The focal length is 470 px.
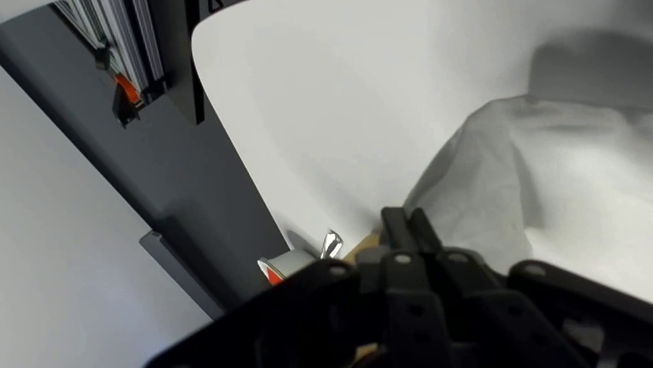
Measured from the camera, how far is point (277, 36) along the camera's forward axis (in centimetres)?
28.2

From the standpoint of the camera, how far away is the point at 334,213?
1.459ft

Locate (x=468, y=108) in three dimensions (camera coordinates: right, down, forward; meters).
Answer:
(0.061, -0.033, 0.203)

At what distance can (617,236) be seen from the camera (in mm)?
186

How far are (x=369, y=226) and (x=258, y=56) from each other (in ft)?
0.547

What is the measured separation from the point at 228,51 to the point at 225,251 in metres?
2.064

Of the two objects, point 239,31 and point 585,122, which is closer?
point 585,122

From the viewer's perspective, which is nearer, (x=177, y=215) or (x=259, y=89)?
(x=259, y=89)

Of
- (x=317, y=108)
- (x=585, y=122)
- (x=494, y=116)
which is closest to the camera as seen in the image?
(x=585, y=122)

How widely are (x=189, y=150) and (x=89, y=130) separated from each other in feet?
1.313

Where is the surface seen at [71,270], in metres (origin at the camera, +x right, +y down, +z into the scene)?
(-1.029, 0.350, 1.861)

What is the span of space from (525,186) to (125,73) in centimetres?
54.2

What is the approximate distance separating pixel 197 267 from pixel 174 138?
2.181ft

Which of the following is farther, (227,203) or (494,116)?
(227,203)

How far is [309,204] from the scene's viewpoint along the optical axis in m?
0.487

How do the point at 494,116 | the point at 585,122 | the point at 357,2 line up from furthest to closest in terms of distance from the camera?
the point at 357,2
the point at 494,116
the point at 585,122

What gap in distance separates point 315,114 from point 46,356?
198.8 cm

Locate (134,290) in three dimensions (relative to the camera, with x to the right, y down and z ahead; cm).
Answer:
(-83.8, 46.4, 201.4)

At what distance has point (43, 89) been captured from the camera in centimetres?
173.9

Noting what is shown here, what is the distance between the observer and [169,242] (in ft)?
7.043

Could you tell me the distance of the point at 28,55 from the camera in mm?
1674

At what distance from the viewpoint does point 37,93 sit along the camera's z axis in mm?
1735

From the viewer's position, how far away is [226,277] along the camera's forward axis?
2378mm
